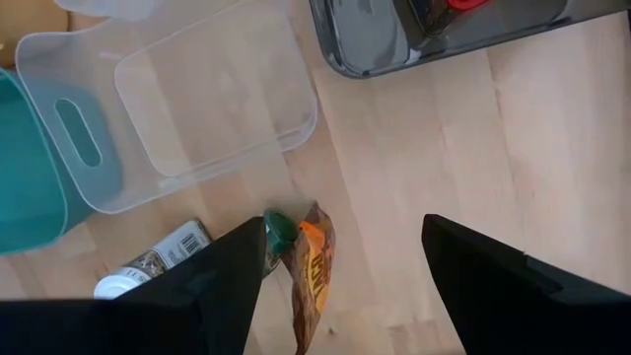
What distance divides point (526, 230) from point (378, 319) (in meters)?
0.17

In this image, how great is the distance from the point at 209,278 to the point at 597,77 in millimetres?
330

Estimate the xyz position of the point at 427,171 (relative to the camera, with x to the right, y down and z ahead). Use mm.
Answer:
(102, -6, 290)

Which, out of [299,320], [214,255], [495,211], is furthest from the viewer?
[495,211]

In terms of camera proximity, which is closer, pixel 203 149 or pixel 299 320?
pixel 299 320

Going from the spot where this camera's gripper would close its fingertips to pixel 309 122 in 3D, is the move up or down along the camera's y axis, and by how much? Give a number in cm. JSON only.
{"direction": "up", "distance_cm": 6.9}

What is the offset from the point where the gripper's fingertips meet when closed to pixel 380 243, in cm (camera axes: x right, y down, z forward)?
(5.3, 4.5, 20.1)

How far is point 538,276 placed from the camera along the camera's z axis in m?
0.06

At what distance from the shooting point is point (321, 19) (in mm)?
279

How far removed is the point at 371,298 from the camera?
0.32 meters

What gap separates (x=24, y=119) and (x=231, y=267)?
40.5cm

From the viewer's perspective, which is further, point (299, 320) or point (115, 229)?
point (115, 229)

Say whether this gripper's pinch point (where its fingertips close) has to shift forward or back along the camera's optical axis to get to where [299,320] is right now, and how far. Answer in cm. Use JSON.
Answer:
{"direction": "forward", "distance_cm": 10.3}

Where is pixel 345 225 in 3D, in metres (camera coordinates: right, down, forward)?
(0.030, 0.046, 0.311)

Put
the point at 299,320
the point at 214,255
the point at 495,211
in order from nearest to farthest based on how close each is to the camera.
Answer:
the point at 214,255, the point at 299,320, the point at 495,211

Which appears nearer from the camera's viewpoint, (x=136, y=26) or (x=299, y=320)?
(x=299, y=320)

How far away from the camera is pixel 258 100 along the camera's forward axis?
0.30 metres

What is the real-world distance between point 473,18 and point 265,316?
1.133 feet

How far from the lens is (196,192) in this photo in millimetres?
329

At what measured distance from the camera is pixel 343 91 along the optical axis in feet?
0.94

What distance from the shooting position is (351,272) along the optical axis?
0.32 meters

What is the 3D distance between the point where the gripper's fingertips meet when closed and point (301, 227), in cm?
14.5

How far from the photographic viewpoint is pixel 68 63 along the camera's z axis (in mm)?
290

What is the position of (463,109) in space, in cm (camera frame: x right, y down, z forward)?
(12.9, -5.8, 27.5)

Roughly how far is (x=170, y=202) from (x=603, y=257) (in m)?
0.41

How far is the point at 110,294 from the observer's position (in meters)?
0.24

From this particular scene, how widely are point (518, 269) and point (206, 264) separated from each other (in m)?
0.07
